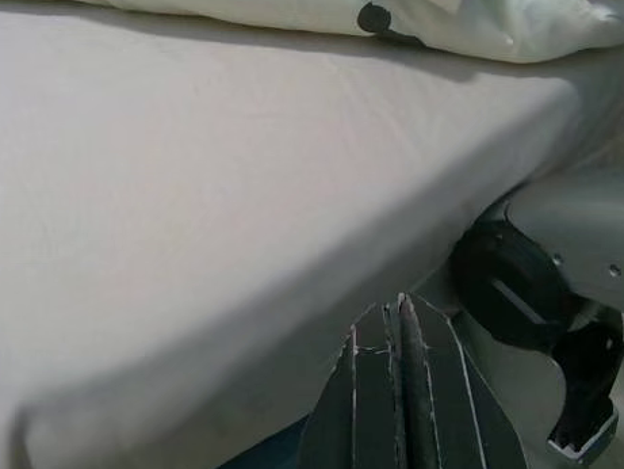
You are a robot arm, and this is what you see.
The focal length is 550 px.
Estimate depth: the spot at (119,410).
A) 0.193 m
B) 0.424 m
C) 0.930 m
A
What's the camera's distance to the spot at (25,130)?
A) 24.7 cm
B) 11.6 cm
A
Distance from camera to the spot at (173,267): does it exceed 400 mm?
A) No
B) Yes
A
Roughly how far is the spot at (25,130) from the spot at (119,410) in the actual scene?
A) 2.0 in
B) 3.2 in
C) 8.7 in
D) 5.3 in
D
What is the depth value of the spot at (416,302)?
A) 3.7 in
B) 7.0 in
A
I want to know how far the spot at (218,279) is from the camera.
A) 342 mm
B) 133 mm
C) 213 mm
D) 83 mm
C
